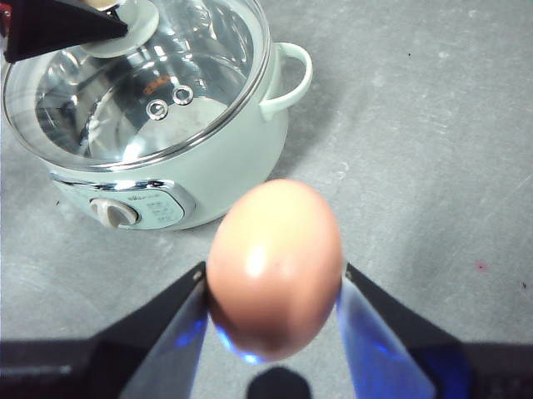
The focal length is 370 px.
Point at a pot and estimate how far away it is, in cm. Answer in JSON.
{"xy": [156, 124], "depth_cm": 43.1}
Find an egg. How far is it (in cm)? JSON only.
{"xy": [275, 261], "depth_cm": 10.2}
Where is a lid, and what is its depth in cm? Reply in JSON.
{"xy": [128, 101], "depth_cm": 41.7}
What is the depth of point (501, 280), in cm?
33.6
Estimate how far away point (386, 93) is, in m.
0.448
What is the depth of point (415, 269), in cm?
35.0
